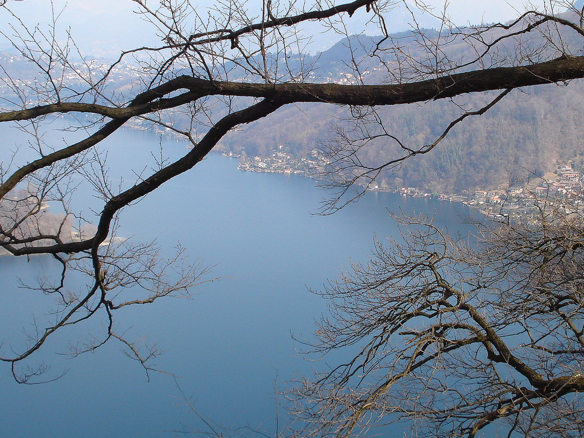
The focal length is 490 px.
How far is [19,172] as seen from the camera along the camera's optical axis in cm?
298

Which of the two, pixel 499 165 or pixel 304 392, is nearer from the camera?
pixel 304 392

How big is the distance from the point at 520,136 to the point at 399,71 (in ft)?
77.8

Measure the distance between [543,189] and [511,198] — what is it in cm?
190

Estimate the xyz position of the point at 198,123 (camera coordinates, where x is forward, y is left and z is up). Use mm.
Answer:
(3724, 688, 720)

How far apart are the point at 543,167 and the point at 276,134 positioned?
23.5 metres

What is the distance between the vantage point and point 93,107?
2.89 metres

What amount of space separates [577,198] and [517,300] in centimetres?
300

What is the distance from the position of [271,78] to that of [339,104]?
618 mm

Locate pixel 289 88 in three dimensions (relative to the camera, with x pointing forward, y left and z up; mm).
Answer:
(2844, 8, 765)

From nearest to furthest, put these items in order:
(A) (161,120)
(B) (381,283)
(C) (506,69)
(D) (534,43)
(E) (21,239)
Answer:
1. (C) (506,69)
2. (A) (161,120)
3. (E) (21,239)
4. (B) (381,283)
5. (D) (534,43)

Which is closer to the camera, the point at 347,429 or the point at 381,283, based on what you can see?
the point at 347,429

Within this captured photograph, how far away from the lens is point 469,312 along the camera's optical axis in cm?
375

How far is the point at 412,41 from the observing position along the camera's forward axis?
3404 millimetres

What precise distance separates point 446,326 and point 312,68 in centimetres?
214

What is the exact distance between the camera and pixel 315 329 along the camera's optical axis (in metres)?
15.4

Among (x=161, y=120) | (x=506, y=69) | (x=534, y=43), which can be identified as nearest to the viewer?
(x=506, y=69)

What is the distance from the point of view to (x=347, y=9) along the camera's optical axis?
3.40 m

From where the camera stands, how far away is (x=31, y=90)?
373 centimetres

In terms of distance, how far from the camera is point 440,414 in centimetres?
412

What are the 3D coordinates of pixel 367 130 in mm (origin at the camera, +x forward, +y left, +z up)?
(3379, -529, 621)

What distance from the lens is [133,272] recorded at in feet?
15.5

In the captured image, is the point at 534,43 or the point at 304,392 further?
the point at 534,43
